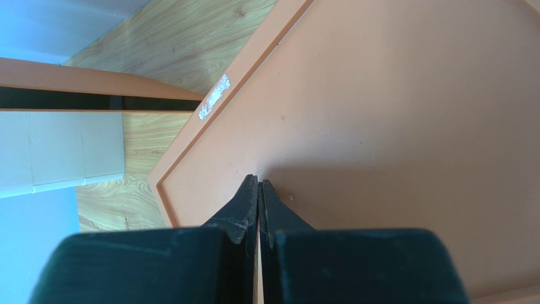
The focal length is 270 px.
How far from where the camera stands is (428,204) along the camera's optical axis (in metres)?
0.104

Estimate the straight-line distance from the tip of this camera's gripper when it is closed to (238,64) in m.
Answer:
0.067

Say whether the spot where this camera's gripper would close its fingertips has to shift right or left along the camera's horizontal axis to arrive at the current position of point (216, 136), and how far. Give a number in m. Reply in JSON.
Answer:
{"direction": "left", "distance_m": 0.031}

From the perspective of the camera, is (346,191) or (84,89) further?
(84,89)

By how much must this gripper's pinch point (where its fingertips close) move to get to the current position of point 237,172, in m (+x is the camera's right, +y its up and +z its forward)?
(-0.017, 0.004, 0.018)

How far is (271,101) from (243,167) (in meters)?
0.044

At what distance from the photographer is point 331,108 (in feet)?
0.412

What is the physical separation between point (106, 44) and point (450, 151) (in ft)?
2.163

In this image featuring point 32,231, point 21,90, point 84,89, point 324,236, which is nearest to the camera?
point 324,236

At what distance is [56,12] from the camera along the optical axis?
0.464 metres

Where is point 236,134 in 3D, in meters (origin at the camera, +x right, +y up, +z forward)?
(-0.018, 0.010, 0.164)

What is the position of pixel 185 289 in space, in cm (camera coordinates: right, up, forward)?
(-0.9, -1.5, 3.0)

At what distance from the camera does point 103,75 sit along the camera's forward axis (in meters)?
0.405

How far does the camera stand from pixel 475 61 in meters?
0.091

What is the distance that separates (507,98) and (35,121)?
23.19 inches

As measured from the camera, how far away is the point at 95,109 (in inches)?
10.32

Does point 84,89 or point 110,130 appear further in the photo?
point 110,130

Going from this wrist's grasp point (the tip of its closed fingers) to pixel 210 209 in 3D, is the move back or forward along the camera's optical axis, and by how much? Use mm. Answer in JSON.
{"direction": "forward", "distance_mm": 38}

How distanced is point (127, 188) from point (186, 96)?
1.062 ft

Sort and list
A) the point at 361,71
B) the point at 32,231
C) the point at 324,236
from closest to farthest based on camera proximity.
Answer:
1. the point at 324,236
2. the point at 361,71
3. the point at 32,231

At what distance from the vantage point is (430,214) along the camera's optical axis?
0.341ft

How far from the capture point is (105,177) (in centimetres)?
54.5

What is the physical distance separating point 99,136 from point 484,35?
0.592 meters

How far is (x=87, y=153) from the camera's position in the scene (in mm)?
514

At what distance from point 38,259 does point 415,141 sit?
99.5 centimetres

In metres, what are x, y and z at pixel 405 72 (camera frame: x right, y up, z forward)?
(0.054, 0.031, 0.105)

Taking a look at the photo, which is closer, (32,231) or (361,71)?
(361,71)
